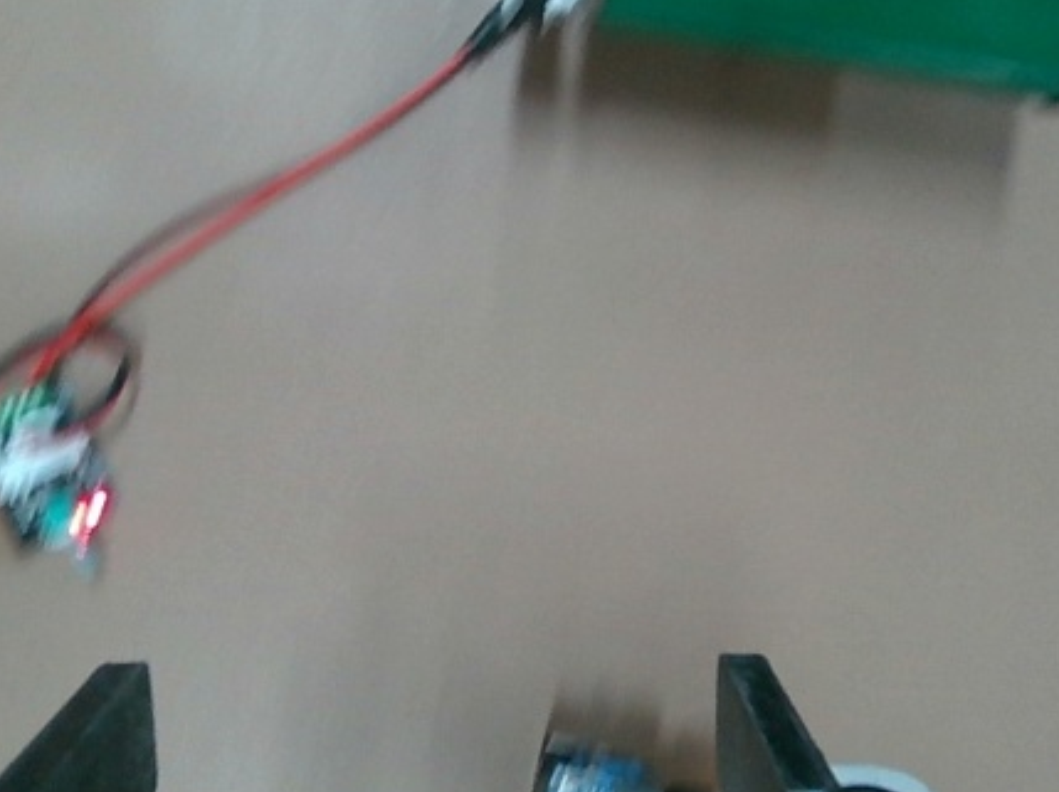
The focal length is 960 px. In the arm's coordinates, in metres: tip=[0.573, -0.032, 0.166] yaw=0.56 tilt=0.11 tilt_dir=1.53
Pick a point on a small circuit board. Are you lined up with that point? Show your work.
Small circuit board: at (40, 467)
Spot straight below the gripper: (444, 494)
Gap right in the image ≈ -0.135 m
Gap up in the image ≈ 0.015 m
Image right, in the arm's axes = (cos(yaw), sin(yaw)) = (cos(0.56), sin(0.56)) = (0.847, 0.531)
Image up, in the arm's axes = (-sin(yaw), cos(yaw)) = (-0.531, 0.847)
Move = gap right × image right + gap up × image up = -0.135 × (0.847, 0.531) + 0.015 × (-0.531, 0.847) = (-0.122, -0.059) m
Target = tip + move = (0.573, -0.032) + (-0.122, -0.059) = (0.451, -0.091) m
Distance to move = √((-0.122)² + (-0.059)²) = 0.136 m
Lined up (within 0.02 m)? 0.136 ≥ 0.02, so no
